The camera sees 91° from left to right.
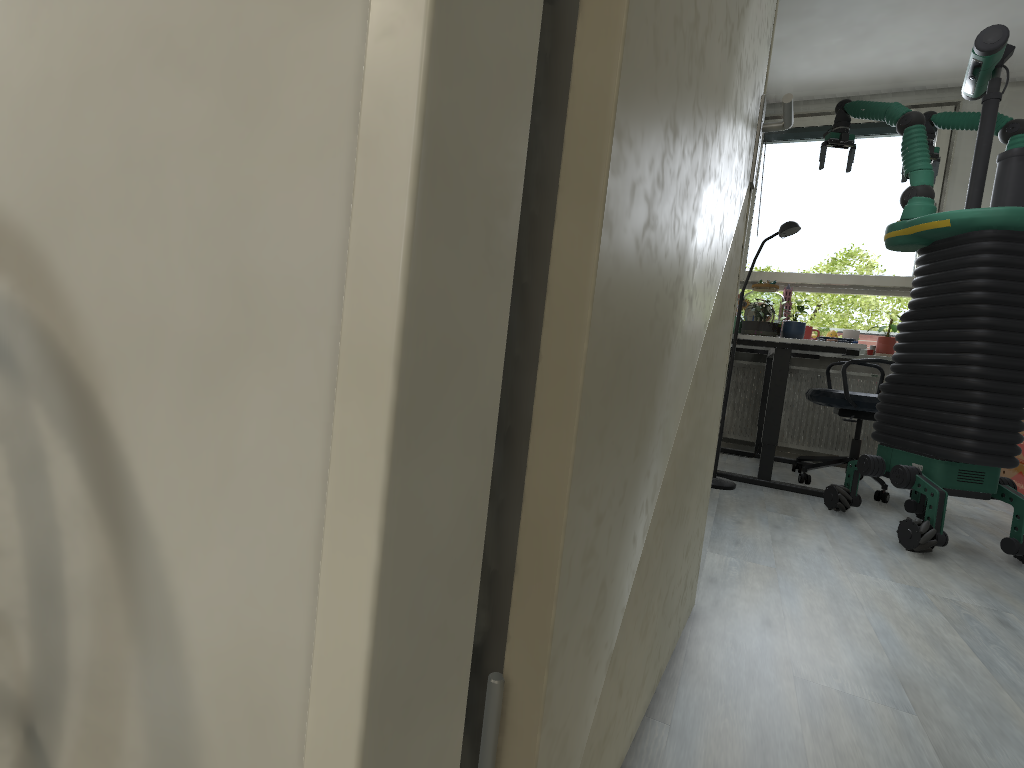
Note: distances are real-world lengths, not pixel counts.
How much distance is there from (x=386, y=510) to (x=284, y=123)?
0.228 metres

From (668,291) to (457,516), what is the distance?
14.98 inches

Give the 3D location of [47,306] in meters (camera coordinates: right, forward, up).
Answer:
(-0.371, 0.405, 0.062)

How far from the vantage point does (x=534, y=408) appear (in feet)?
1.318

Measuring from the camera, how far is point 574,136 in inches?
15.10

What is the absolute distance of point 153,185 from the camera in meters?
0.345

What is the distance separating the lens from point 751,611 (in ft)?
3.972

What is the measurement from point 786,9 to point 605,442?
10.890 feet

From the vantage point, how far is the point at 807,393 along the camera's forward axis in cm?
292.0

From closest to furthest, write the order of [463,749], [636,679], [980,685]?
[463,749]
[636,679]
[980,685]

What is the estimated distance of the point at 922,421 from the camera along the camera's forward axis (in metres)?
1.938

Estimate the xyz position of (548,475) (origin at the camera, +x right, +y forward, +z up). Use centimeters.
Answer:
(2.8, 39.6, -7.1)

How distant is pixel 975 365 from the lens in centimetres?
176.8

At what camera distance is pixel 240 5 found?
12.09 inches

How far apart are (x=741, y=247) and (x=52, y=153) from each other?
3.611 ft

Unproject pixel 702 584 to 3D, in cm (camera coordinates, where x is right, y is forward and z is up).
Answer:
(50.0, 133.2, -52.7)

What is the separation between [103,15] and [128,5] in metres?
0.030

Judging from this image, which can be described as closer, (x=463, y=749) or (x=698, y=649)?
(x=463, y=749)

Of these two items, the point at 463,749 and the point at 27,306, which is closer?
the point at 27,306

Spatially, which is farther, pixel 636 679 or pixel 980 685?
pixel 980 685

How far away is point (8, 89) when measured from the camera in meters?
0.425

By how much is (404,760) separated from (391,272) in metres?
0.286

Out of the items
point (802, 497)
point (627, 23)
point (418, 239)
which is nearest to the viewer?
point (418, 239)
